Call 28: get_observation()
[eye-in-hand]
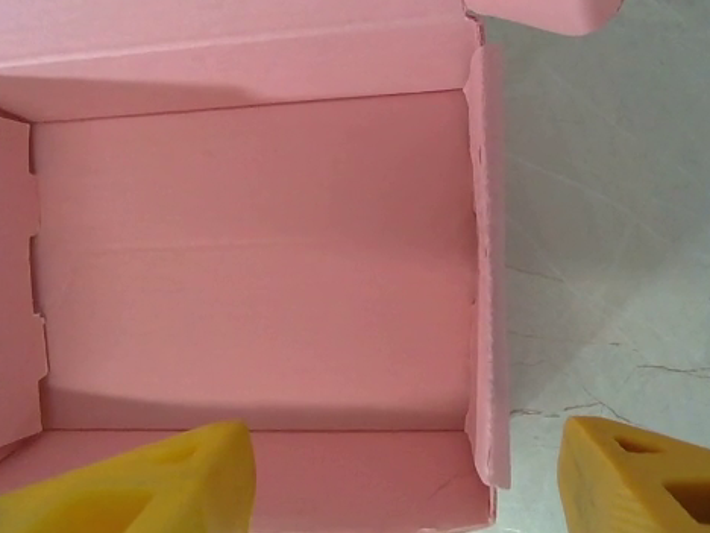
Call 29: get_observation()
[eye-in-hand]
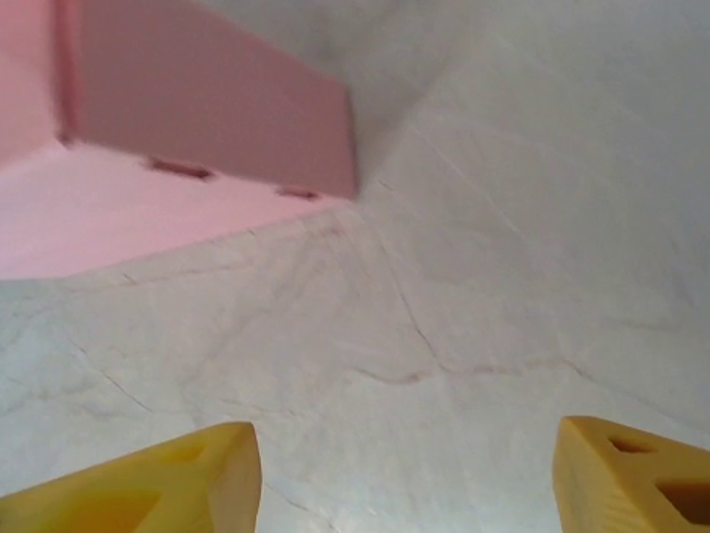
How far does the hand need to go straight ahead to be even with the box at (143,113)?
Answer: 5.0 centimeters
